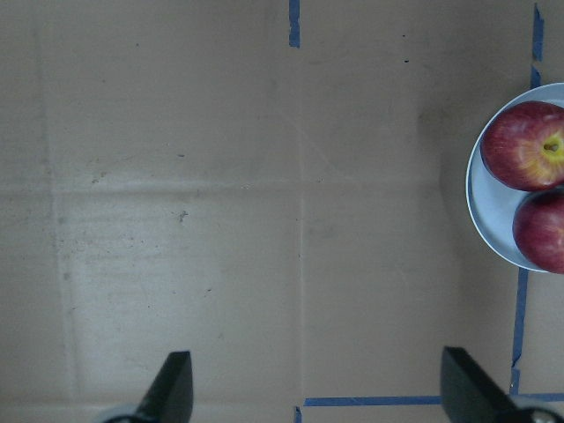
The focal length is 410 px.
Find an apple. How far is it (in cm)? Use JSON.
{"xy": [522, 145], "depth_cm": 33.8}
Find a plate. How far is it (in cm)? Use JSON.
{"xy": [494, 203], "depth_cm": 40.5}
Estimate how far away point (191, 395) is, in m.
0.147
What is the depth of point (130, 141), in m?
0.403
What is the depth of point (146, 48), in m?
0.391
